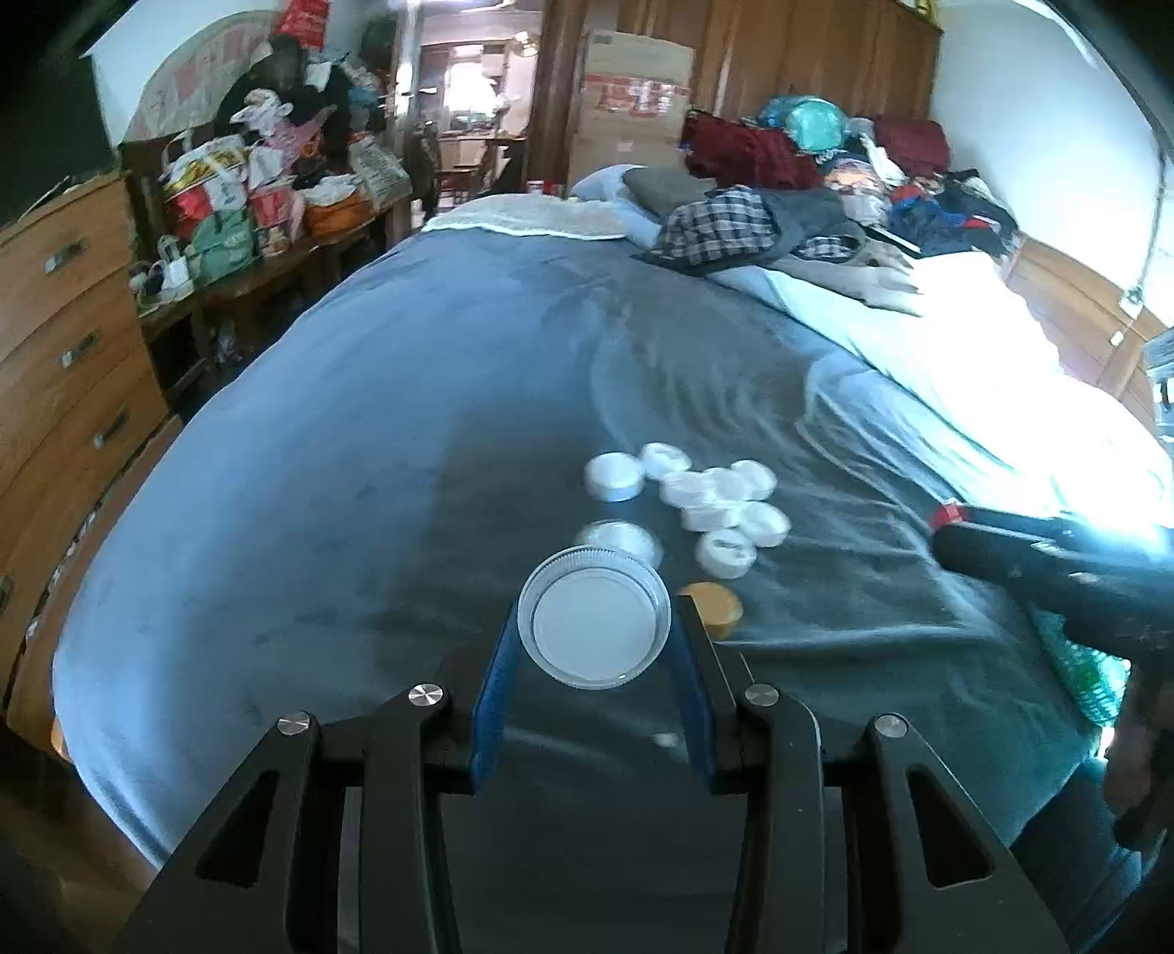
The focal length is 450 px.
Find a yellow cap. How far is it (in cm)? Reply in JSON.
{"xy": [719, 607], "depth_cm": 20.0}
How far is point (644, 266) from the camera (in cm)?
70.6
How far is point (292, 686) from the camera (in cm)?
14.7
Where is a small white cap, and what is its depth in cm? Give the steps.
Position in the image: (613, 478)
Edges: (585, 477), (643, 477)
Apparent span = 643 - 585 = 58 px
True span ≈ 3.5 cm
Depth = focal length × true span / apparent span = 450 × 3.5 / 58 = 27.2 cm
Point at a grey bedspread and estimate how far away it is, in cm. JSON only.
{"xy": [356, 508], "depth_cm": 22.8}
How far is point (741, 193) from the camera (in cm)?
67.8
